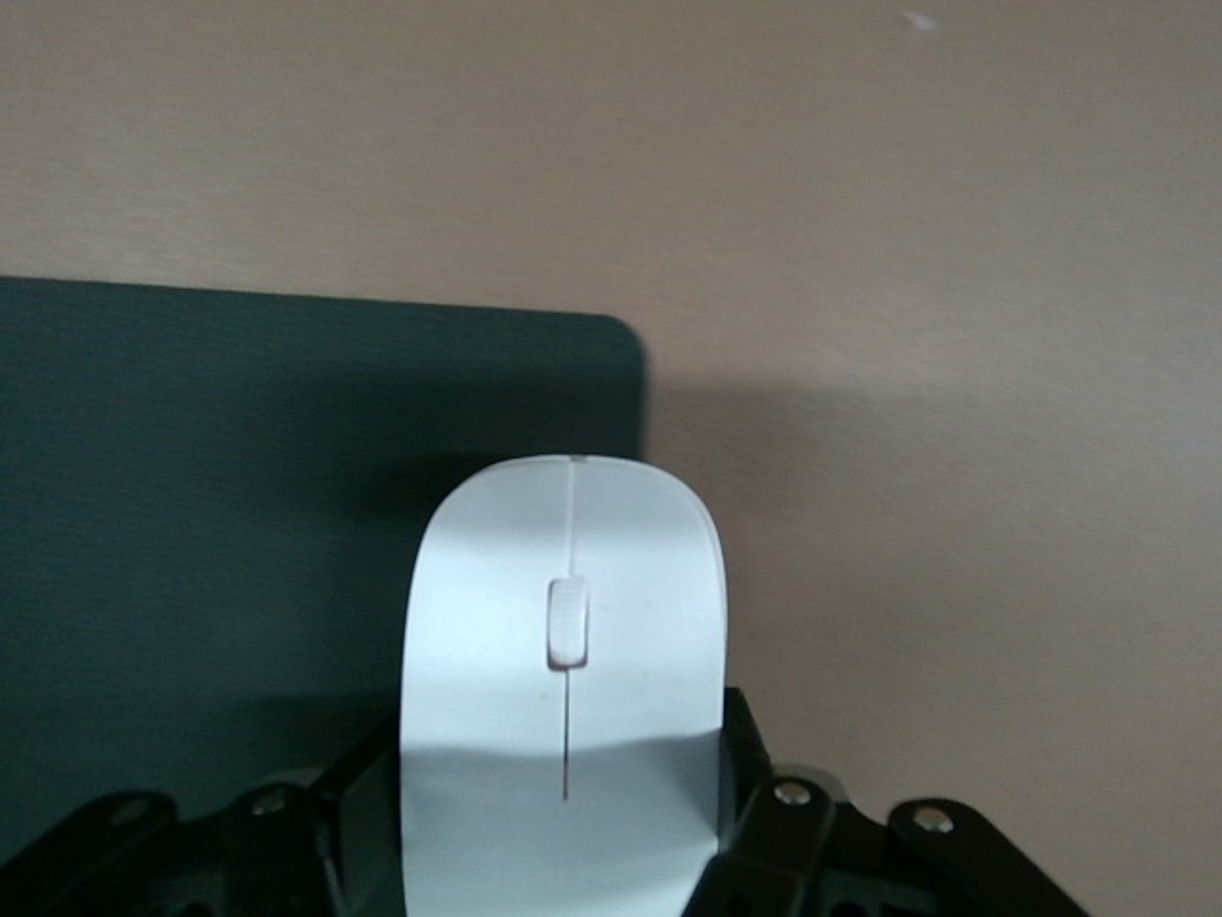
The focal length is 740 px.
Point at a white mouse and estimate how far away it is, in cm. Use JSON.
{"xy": [566, 640], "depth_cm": 12.2}
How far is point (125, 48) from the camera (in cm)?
13.9
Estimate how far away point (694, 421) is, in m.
0.172
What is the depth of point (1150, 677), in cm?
20.9
